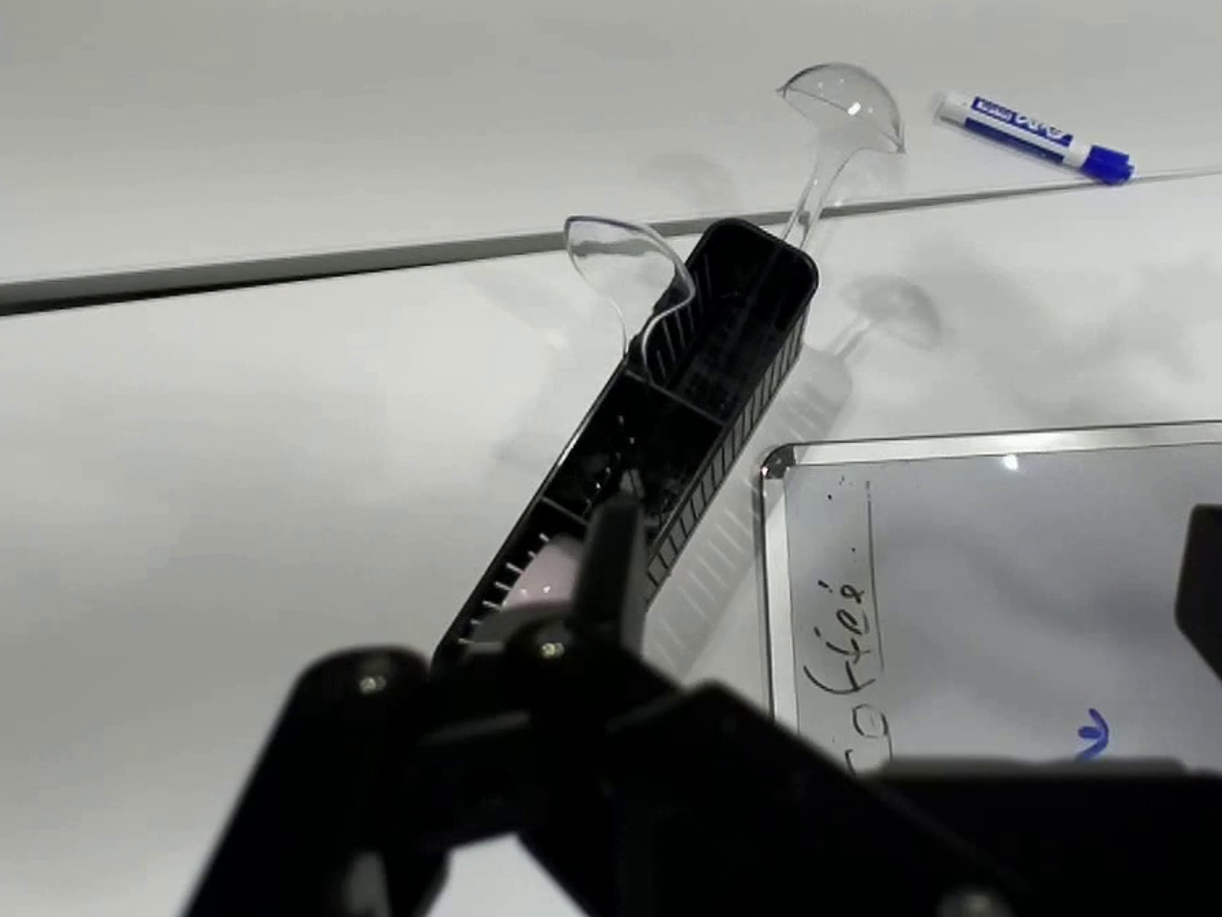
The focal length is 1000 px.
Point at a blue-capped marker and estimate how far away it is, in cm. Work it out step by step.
Pixel: (977, 115)
Endpoints: (940, 101), (1131, 174)
Apparent size = √((1131 − 940)² + (174 − 101)²) = 204 px
True size ≈ 12.5 cm
Distance from the camera = focal length × true size / apparent size = 1000 × 12.5 / 204 = 61.3 cm
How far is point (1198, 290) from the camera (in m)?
0.593
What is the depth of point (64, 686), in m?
0.548
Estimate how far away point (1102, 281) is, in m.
0.597
